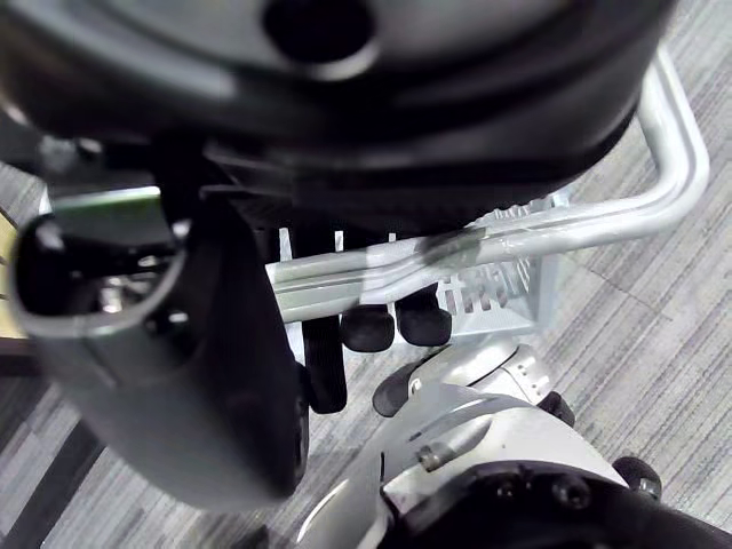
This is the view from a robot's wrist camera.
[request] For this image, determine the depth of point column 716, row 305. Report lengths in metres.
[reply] Approx. 0.529m.
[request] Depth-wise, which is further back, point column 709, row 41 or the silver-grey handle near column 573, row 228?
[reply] Point column 709, row 41.
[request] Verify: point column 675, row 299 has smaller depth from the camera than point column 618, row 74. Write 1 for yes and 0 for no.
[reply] 0
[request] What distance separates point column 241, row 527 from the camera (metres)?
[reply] Approx. 0.623m.
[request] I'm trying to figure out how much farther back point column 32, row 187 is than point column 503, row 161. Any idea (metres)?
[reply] Approx. 0.686m.
